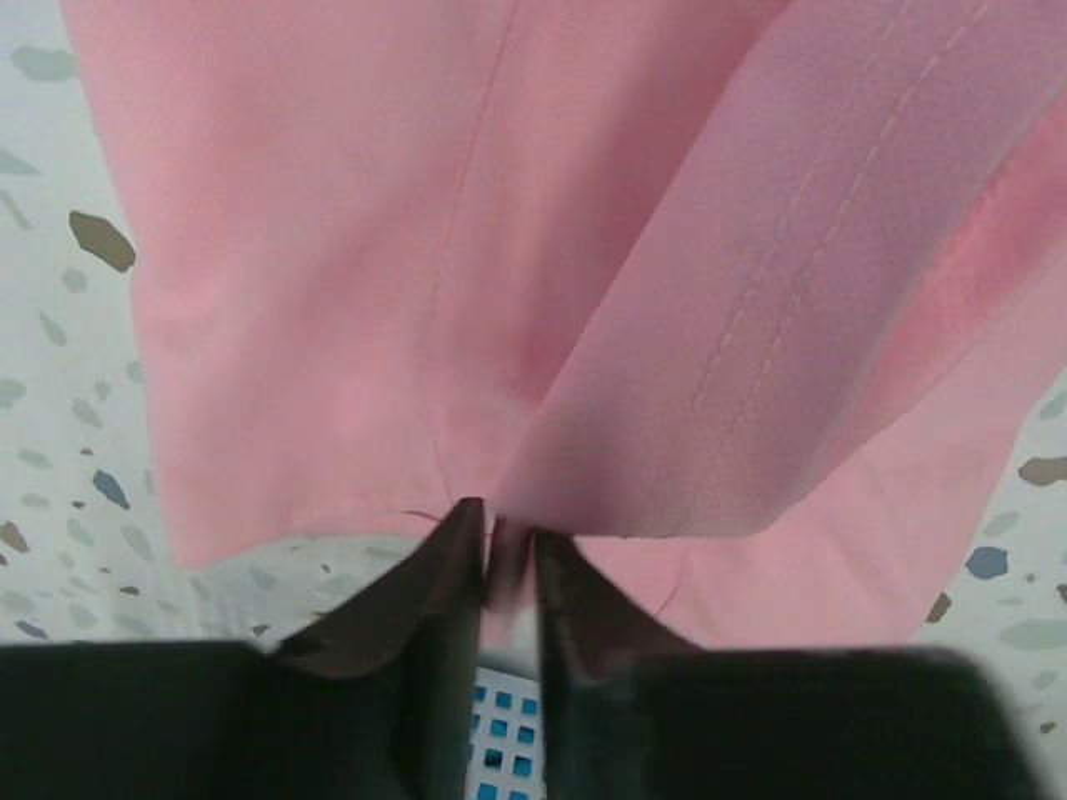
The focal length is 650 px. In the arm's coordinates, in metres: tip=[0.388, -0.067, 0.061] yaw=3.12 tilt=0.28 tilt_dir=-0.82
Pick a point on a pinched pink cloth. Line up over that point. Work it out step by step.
Pinched pink cloth: at (697, 275)
Spot straight below the gripper: (508, 512)
Error right in the picture ≈ 0.034 m
Error up in the picture ≈ 0.057 m
Picture right, in the arm's axes = (cos(yaw), sin(yaw)) = (cos(3.12), sin(3.12)) = (-1.000, 0.022)
Picture up, in the arm's axes = (-sin(yaw), cos(yaw)) = (-0.022, -1.000)
Move = error right × picture right + error up × picture up = 0.034 × (-1.000, 0.022) + 0.057 × (-0.022, -1.000) = (-0.035, -0.056) m
New position = tip + move = (0.388, -0.067) + (-0.035, -0.056) = (0.353, -0.123) m
Distance to move = √((-0.035)² + (-0.056)²) = 0.066 m
Lined up to begin with (within 0.02 m)? 0.066 ≥ 0.02, so no
